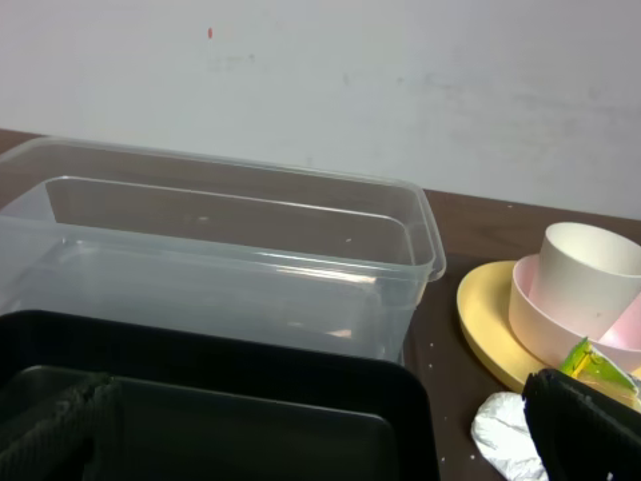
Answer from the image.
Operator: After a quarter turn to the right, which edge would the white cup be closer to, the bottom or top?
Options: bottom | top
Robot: bottom
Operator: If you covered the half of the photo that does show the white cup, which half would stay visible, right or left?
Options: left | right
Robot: left
